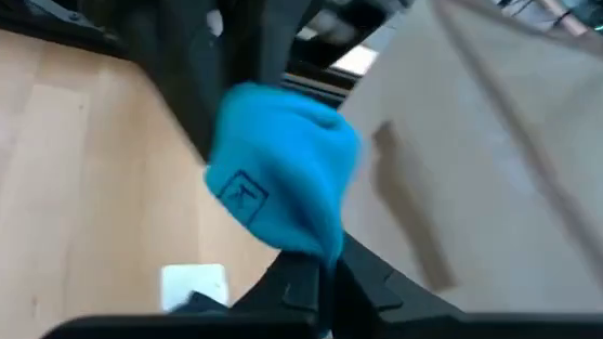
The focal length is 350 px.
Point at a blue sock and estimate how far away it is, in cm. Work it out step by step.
Location: (286, 146)
Edges: (210, 158), (345, 188)
Span in pixels = √((345 - 210)² + (188 - 158)²) = 138 px
Physical span ≈ 3.8 cm
Depth = focal length × physical span / span in pixels = 350 × 3.8 / 138 = 9.6 cm
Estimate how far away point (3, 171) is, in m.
0.25
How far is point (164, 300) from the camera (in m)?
0.25
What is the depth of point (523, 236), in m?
0.19
